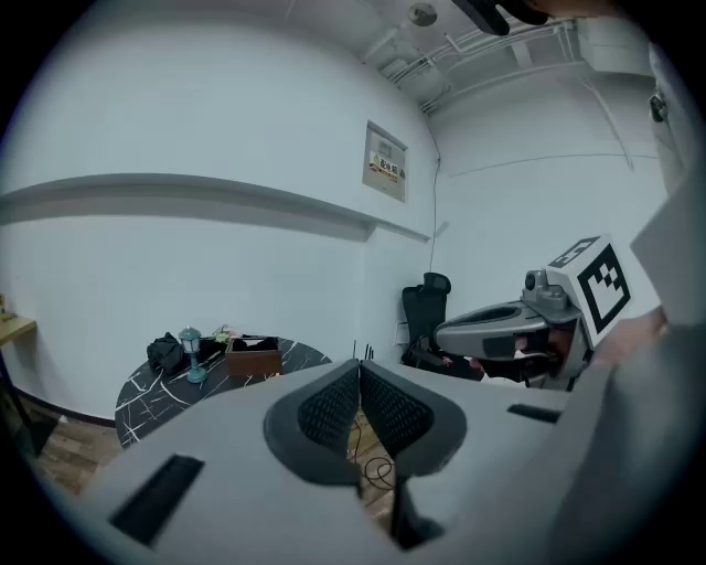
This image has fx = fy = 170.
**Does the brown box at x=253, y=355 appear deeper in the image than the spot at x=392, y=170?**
no

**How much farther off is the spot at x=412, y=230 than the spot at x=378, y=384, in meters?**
It's 1.180m deeper.

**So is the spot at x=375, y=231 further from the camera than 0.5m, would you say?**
yes

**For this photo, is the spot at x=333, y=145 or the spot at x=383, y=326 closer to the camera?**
The nearer one is the spot at x=333, y=145.

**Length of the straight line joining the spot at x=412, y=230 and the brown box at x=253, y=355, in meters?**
Roughly 1.299m in a straight line.

